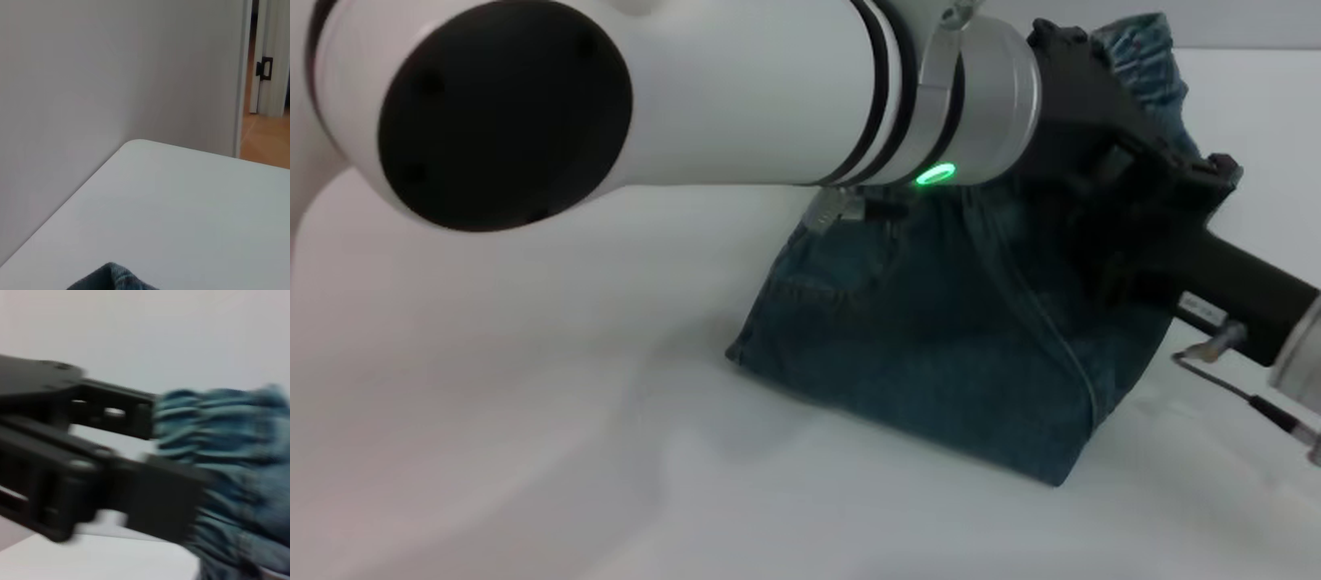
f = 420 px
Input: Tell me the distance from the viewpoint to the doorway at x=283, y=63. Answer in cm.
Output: 208.1 cm.
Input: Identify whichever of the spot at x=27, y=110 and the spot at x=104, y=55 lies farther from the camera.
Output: The spot at x=104, y=55.
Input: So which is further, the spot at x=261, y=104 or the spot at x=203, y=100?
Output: The spot at x=261, y=104.
